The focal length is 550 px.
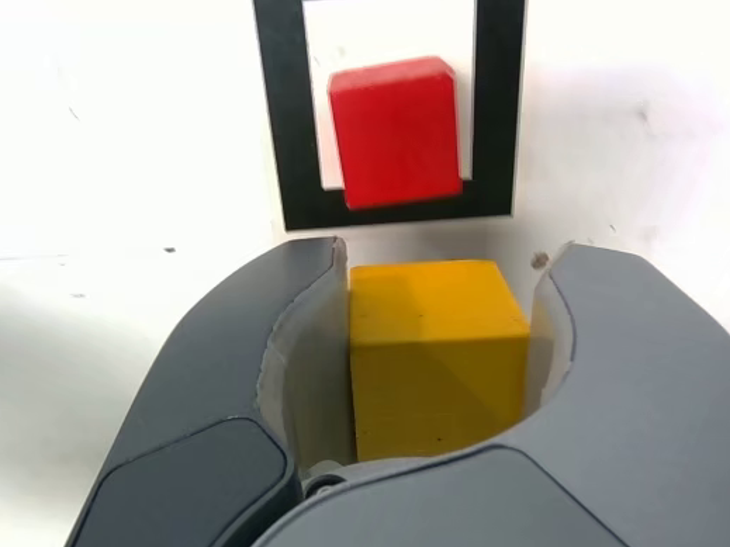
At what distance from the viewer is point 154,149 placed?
0.221m

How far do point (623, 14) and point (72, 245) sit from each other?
24.0 cm

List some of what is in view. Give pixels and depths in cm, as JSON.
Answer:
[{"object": "yellow cube", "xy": [436, 353], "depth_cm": 11.7}]

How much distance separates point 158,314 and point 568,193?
0.192 m

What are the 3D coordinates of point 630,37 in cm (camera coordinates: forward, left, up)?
(20.6, -9.7, 8.6)

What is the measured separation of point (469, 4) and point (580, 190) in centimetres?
8.7

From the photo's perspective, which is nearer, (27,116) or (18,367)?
(27,116)

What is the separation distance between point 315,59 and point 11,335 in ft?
0.648

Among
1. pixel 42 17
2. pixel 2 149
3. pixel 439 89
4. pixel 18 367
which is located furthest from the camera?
pixel 18 367

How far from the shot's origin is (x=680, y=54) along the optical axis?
0.209 m

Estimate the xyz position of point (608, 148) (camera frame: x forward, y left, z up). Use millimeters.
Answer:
(224, -97, 50)

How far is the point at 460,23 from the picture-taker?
0.664ft

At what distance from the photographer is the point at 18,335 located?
0.855 feet

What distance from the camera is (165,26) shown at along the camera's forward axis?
0.658 feet

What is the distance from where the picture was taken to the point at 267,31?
0.202 metres

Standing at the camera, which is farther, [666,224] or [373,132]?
[666,224]

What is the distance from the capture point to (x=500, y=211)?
23.6 cm

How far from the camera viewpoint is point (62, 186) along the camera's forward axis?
22.7cm
